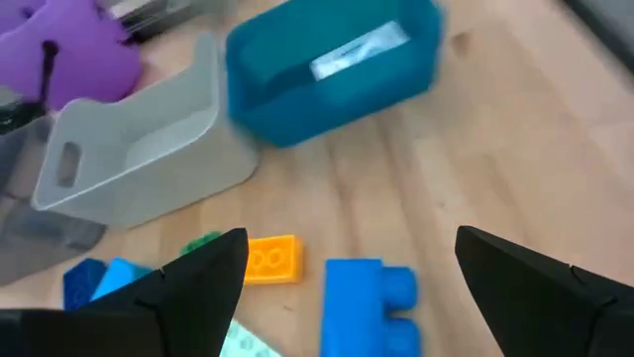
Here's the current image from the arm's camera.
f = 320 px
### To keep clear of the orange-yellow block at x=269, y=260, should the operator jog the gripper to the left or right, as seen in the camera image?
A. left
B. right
B. right

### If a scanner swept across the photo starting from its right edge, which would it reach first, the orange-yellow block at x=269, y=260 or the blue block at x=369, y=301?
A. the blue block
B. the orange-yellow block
A. the blue block

